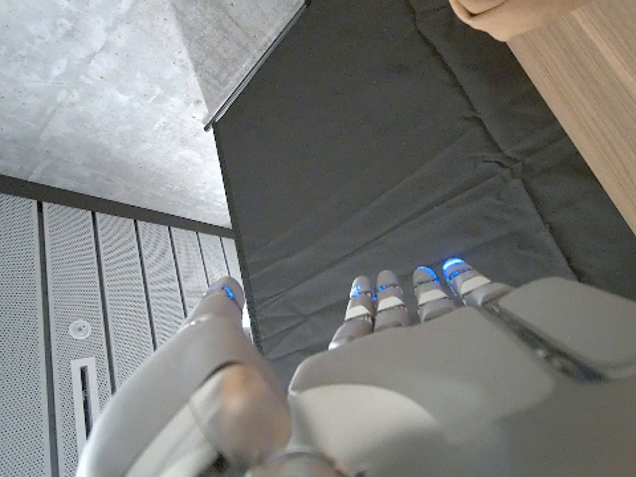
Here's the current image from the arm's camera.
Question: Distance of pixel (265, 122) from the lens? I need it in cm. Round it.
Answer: Looks like 103 cm.

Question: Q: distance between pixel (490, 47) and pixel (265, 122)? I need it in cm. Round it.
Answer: Around 67 cm.

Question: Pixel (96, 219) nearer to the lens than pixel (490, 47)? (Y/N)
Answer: N

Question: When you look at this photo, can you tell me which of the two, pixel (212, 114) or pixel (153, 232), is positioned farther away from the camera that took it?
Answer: Pixel (153, 232) is more distant.

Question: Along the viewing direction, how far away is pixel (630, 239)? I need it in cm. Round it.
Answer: It's roughly 48 cm from the lens.

